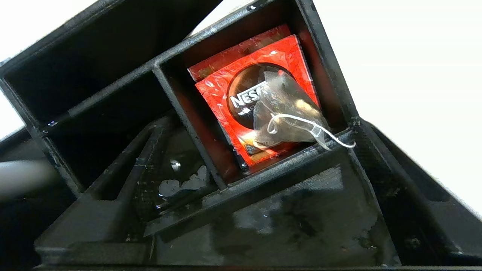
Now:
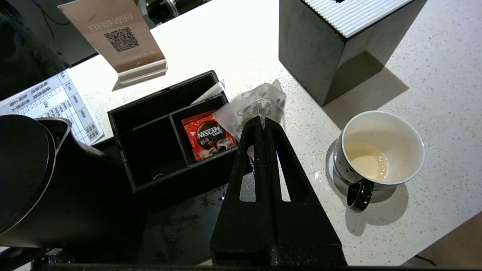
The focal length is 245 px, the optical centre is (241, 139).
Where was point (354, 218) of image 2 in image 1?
out of view
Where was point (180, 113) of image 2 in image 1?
[182, 56]
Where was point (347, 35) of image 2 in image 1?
out of view
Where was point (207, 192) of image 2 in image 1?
[259, 203]
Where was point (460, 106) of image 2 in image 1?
out of view
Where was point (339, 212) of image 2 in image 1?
out of view
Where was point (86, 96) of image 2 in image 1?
out of view
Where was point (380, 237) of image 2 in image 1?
out of view
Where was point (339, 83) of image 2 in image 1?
out of view
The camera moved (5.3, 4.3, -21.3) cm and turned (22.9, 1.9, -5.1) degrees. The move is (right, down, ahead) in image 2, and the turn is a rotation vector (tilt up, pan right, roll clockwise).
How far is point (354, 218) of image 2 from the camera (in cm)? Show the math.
Match in image 1: out of view, so can't triangulate
Depth ≈ 34.3 cm
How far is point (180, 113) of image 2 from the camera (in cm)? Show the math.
Match in image 1: (182, 56)
Lens distortion: small
Corrected for the turn = (182, 56) rotated by (-22.9, -1.9, 5.1) degrees = (180, 152)
Shift in y = 152 - 113 = 39 px
Pixels from centre = 152 - 139 = 13 px
Depth = (focal length × move down - pixels from centre × move ahead) / shift = (245 × 4.3 - 13 × (-21.3)) / 39 = (1053.5 - (-276.9)) / 39 = 1330.4 / 39 = 34.1 cm
